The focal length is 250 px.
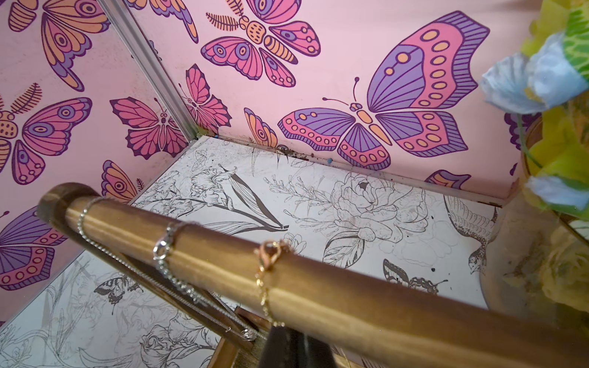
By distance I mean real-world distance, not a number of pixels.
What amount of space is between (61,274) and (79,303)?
0.285 feet

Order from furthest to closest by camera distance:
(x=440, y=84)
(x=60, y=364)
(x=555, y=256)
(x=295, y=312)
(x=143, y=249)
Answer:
(x=60, y=364) → (x=440, y=84) → (x=555, y=256) → (x=143, y=249) → (x=295, y=312)

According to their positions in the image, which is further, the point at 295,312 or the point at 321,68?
the point at 321,68

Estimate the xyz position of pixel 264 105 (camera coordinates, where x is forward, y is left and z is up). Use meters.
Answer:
(0.471, 0.058, 0.142)

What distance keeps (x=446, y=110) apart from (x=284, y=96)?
0.248m

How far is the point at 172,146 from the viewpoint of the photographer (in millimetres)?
645

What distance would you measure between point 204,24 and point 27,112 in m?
0.329

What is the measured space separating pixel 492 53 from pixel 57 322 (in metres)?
0.647

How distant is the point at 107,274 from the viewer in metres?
0.416

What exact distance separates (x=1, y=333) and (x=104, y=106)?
0.381 metres

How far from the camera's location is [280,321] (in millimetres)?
69

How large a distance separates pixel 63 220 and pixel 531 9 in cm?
36.2

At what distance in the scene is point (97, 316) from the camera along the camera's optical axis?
1.222ft

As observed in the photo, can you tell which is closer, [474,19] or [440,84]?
[474,19]

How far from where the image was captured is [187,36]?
1.461 ft

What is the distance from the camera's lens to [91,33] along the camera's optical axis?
45.6 cm

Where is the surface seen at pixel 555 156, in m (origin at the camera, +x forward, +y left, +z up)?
(0.136, -0.143, 0.014)

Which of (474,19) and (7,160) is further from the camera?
(7,160)

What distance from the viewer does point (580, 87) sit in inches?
3.86

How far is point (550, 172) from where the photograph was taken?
0.137m

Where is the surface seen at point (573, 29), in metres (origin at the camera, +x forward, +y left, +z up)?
(0.092, -0.107, 0.055)

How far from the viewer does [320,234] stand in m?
0.364

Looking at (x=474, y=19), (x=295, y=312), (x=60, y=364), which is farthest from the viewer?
(x=60, y=364)
